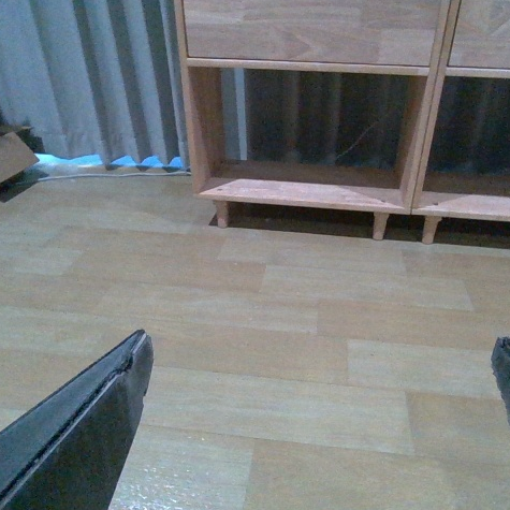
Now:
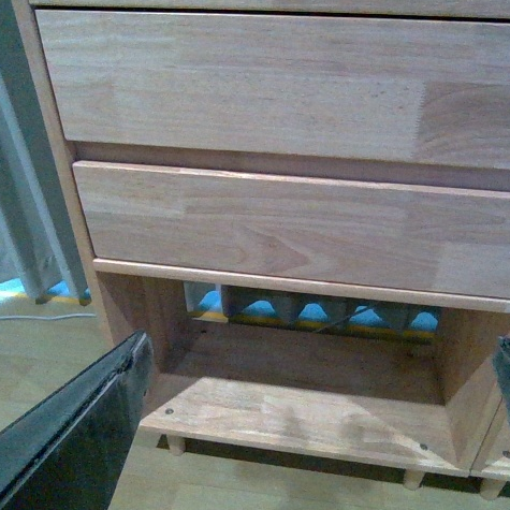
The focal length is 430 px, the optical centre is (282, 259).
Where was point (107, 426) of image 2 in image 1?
on the gripper
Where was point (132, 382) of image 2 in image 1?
on the gripper
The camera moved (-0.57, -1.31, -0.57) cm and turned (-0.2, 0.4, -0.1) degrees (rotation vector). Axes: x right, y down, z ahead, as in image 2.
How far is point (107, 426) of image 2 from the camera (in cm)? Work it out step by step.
Same point in image 1: it moves with the camera, so can't triangulate
Depth ≈ 8.1 cm
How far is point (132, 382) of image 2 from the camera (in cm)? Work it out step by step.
Same point in image 1: it moves with the camera, so can't triangulate
Depth ≈ 9.0 cm
